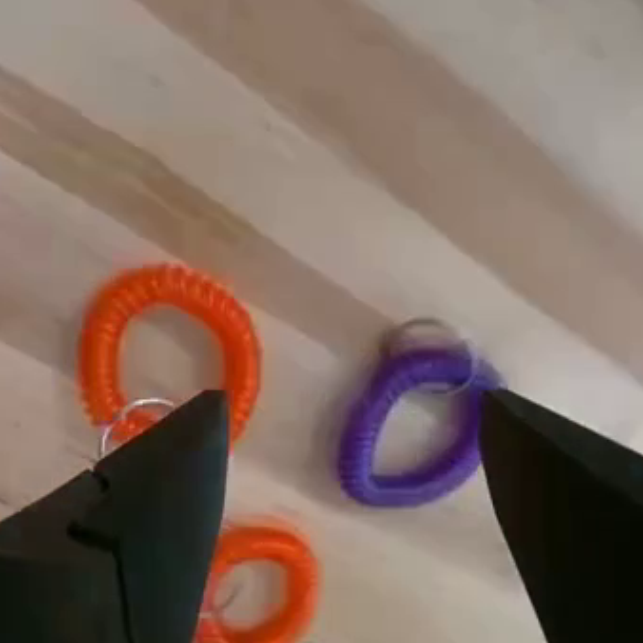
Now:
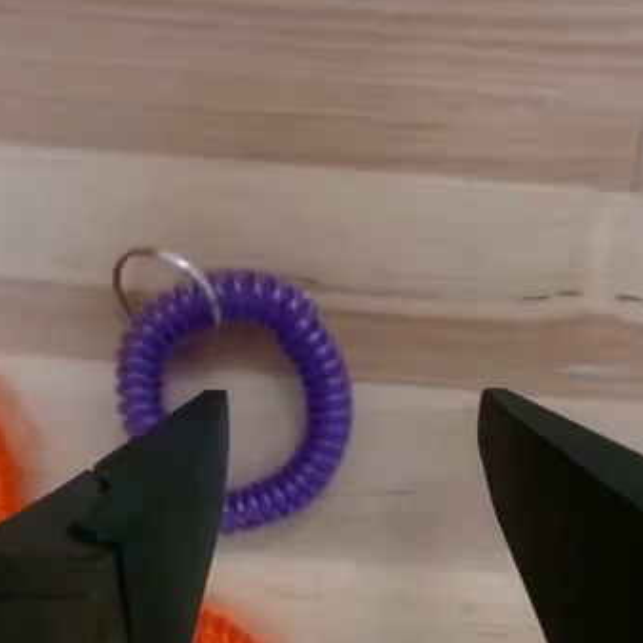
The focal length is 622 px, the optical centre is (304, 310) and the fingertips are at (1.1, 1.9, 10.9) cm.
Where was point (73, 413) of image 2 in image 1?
[305, 385]
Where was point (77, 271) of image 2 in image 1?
[380, 303]
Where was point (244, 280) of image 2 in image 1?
[487, 369]
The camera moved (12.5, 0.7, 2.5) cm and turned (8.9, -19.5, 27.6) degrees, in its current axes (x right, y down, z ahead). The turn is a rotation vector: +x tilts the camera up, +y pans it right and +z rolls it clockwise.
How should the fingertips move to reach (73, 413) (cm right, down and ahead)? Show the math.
In image 1: (305, 385)
Lens distortion: small
Corrected for the turn = (305, 385) rotated by (-8.9, 19.5, -27.6) degrees = (585, 428)
Shift in x = 585 - 73 = 512 px
Pixels from centre = 585 - 304 = 281 px
Depth = (focal length * move right - pixels from centre * move ahead) / shift = (622 * 12.5 - 281 * 2.5) / 512 = (7775 - 702.5) / 512 = 7072.5 / 512 = 13.8 cm
Right of the camera = (x - centre x) * depth / focal length = (73 - 304) * 13.8 / 622 = -5.1 cm
Down from the camera = (y - centre y) * depth / focal length = (413 - 310) * 13.8 / 622 = 2.3 cm
From the fingertips = (right, down, depth) - fingertips = (-5.1, 2.3, 13.8) - (1.1, 1.9, 10.9) = (-6.2, 0.4, 2.9) cm
Is that point where the fingertips would close? no
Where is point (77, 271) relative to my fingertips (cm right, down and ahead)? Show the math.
In image 1: (380, 303)
Lens distortion: small
Corrected for the turn = (380, 303) rotated by (-8.9, 19.5, -27.6) degrees = (617, 309)
Shift in x = 617 - 77 = 540 px
Pixels from centre = 617 - 304 = 313 px
Depth = (focal length * move right - pixels from centre * move ahead) / shift = (622 * 12.5 - 313 * 2.5) / 540 = (7775 - 782.5) / 540 = 6992.5 / 540 = 12.9 cm
Right of the camera = (x - centre x) * depth / focal length = (77 - 304) * 12.9 / 622 = -4.7 cm
Down from the camera = (y - centre y) * depth / focal length = (271 - 310) * 12.9 / 622 = -0.8 cm
From the fingertips = (right, down, depth) - fingertips = (-4.7, -0.8, 12.9) - (1.1, 1.9, 10.9) = (-5.8, -2.7, 2.0) cm
Is that point where the fingertips would close? no
